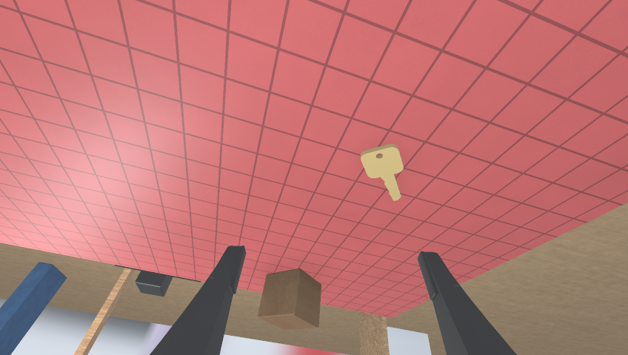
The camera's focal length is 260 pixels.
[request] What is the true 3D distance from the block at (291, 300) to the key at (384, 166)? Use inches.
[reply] 6.9 in
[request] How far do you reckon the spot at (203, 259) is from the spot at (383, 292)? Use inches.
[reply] 8.3 in
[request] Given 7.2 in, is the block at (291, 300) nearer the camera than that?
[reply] No
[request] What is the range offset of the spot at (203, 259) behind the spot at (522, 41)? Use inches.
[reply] 7.1 in
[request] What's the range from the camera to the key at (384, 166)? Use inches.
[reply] 6.2 in
